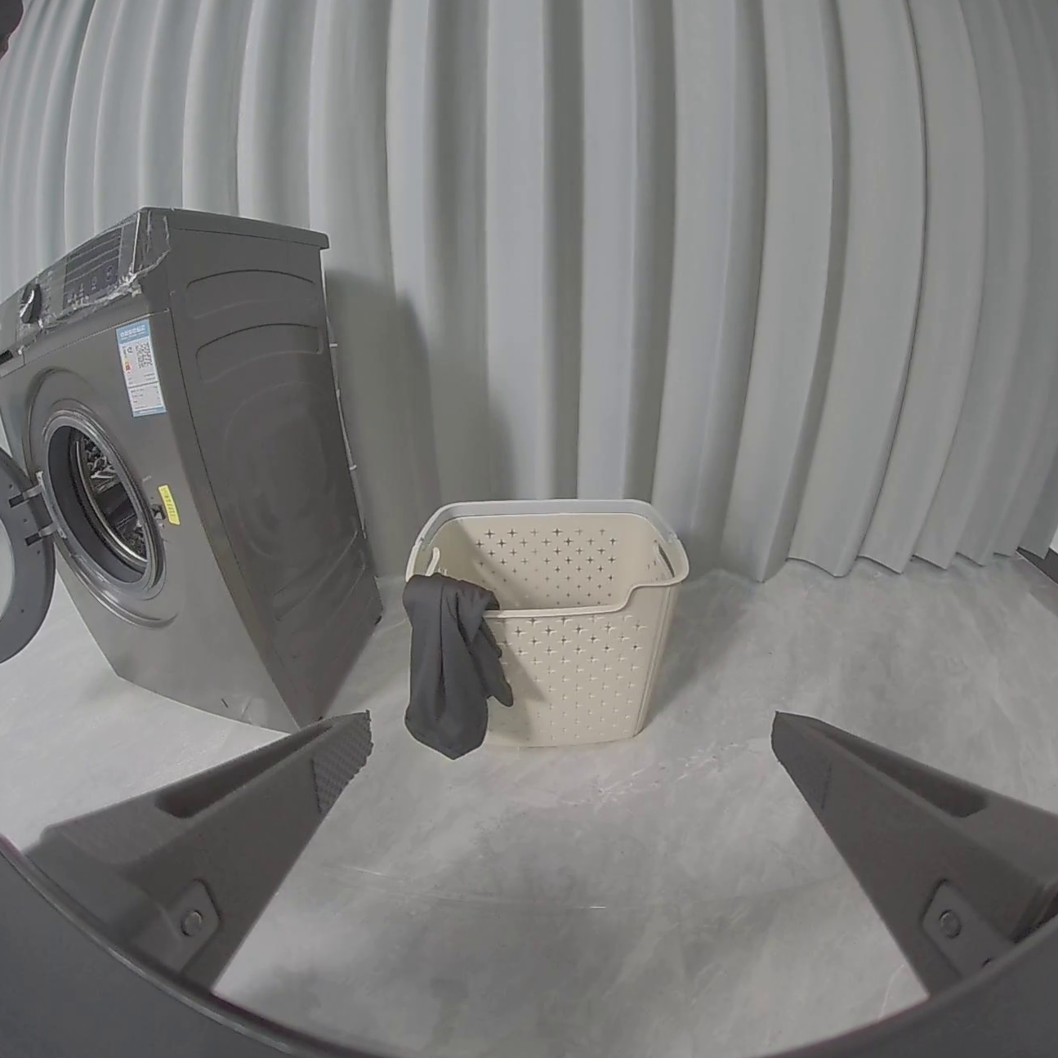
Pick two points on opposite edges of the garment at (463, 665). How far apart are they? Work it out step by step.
True span ~ 11.8 cm
Edge pixels: (409, 666), (502, 665)
Apparent span = sqrt((502 - 409)**2 + (666 - 665)**2) = 93 px
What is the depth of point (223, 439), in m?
0.46
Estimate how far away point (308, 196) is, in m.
0.73
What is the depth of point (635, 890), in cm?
44.6
